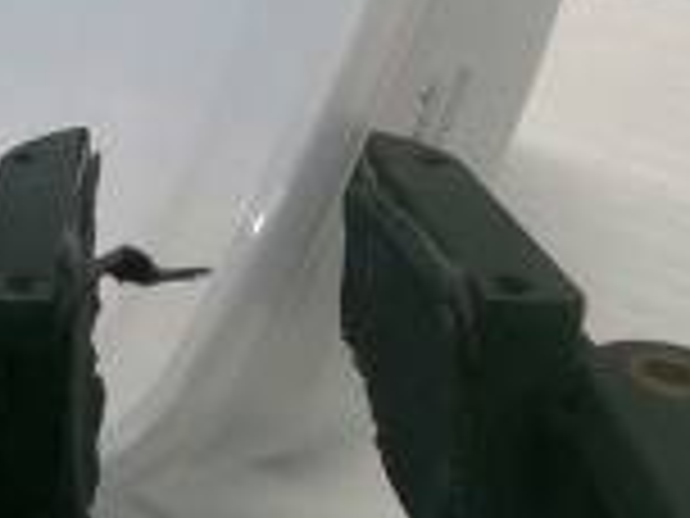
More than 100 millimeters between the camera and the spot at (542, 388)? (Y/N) N
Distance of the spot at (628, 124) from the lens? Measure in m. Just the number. 0.19
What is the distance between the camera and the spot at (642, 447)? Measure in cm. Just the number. 7
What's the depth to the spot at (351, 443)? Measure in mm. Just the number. 161
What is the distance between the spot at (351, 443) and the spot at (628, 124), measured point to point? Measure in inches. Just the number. 3
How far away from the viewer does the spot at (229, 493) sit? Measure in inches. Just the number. 6
